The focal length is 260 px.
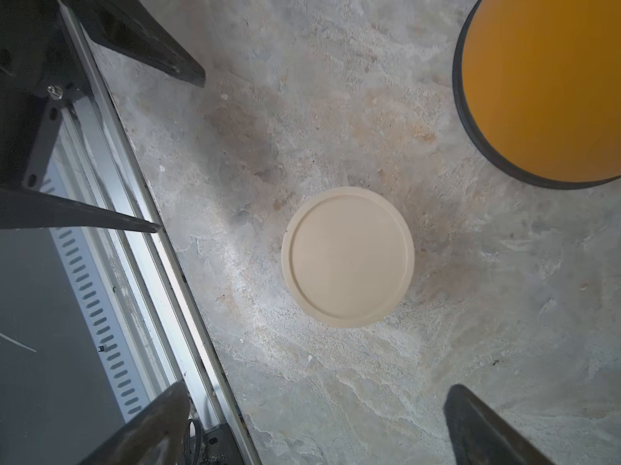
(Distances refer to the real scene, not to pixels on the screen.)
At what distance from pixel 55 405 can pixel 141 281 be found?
0.598ft

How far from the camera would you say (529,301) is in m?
0.280

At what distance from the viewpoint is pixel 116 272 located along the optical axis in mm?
328

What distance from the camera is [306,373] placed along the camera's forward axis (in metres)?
0.302

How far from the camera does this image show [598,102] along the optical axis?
18.4 cm

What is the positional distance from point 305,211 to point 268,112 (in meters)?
0.207

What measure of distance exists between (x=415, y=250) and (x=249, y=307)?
0.206 m

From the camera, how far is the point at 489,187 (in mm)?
292

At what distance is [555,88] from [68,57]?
1.693 feet

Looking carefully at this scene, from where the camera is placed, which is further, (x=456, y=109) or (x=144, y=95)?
(x=144, y=95)

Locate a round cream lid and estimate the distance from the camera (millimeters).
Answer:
(347, 255), 160 millimeters

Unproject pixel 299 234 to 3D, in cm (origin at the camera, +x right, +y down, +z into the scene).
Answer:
(-0.6, 0.1, 16.3)

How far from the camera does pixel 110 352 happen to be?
324 mm

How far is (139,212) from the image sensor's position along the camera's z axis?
33.5cm

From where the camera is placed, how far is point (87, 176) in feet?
1.124

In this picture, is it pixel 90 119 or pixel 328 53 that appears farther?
pixel 90 119

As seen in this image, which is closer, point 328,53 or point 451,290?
point 451,290

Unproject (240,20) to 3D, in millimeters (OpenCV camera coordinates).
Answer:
(-85, -241, 333)
